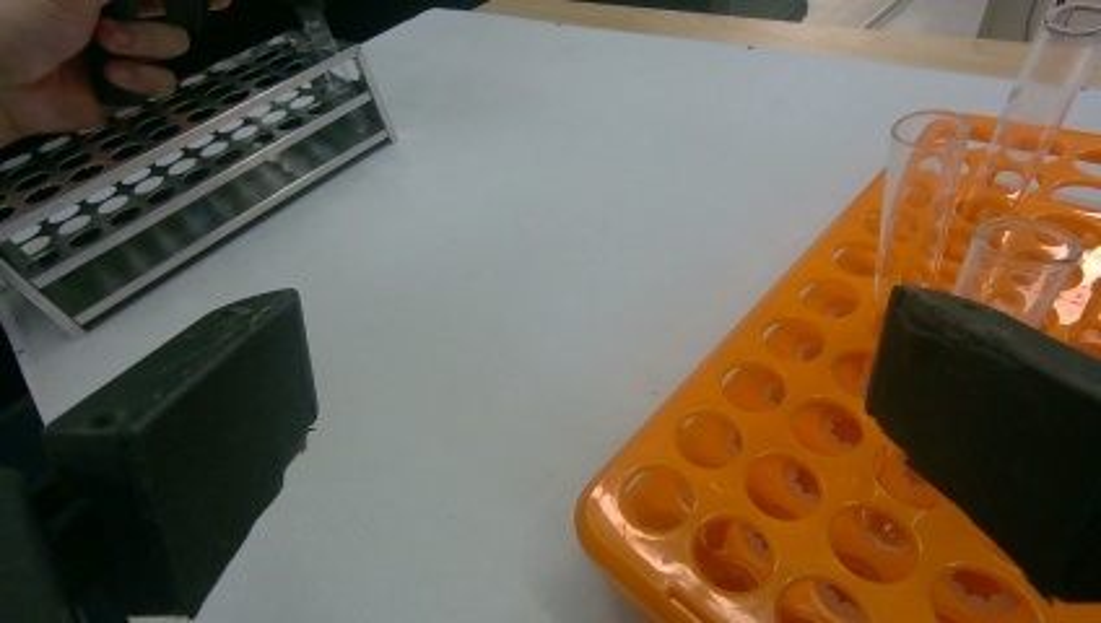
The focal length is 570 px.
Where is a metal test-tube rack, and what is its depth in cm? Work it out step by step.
Location: (266, 133)
Endpoints: (145, 106), (224, 234)
Span in the image = √((224 − 145)² + (234 − 106)²) = 150 px
Physical span ≈ 9.9 cm
Distance from the camera = focal length × physical span ÷ span in the image = 570 × 9.9 ÷ 150 = 37.6 cm
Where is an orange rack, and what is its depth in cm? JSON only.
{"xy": [762, 517], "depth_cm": 13.7}
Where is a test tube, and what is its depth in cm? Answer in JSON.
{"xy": [1060, 61], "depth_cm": 15.0}
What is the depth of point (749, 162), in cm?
32.6
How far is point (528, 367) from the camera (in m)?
0.250
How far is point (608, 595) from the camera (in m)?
0.178
